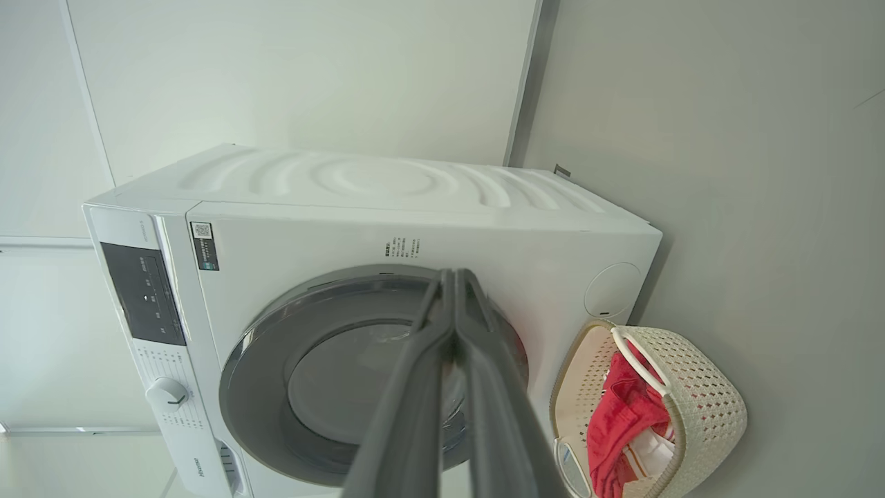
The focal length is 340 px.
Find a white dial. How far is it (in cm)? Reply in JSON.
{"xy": [167, 393], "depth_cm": 43.7}
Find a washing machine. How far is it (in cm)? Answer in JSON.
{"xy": [222, 230], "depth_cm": 35.9}
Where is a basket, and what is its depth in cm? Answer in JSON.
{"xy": [702, 398], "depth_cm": 36.1}
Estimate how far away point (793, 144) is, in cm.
35.2
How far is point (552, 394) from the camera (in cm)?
60.6
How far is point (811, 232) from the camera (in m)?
0.346
